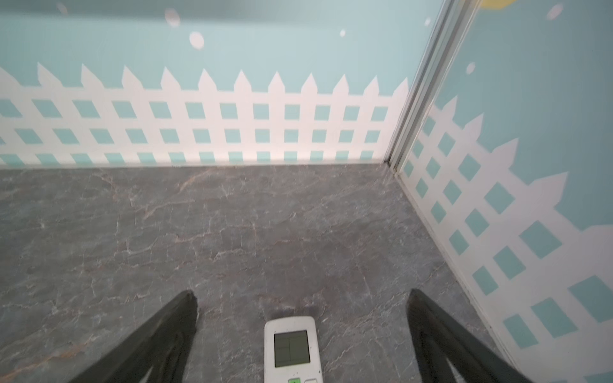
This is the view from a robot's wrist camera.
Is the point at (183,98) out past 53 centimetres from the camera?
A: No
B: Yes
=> A
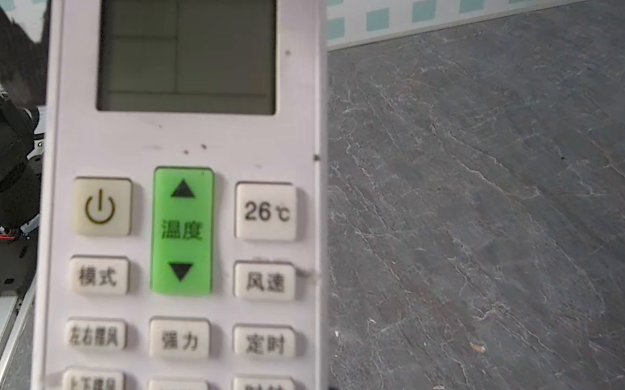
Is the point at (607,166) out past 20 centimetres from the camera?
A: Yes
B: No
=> A
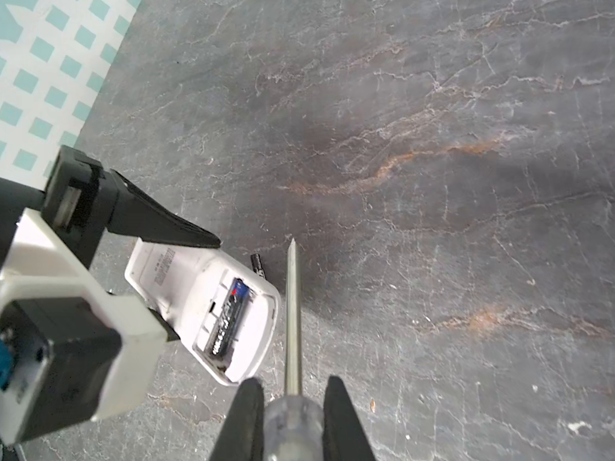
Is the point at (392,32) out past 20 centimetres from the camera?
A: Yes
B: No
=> A
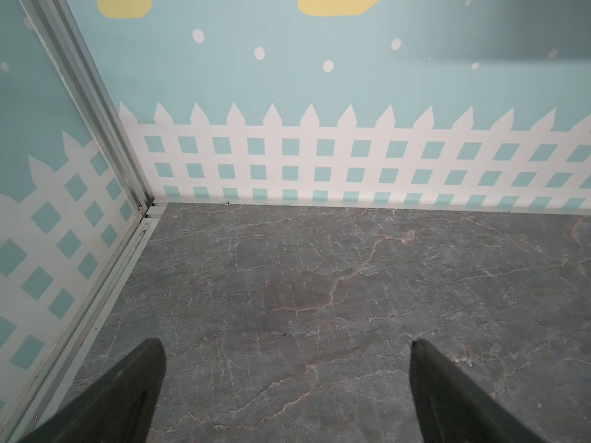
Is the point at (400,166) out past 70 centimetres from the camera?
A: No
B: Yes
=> A
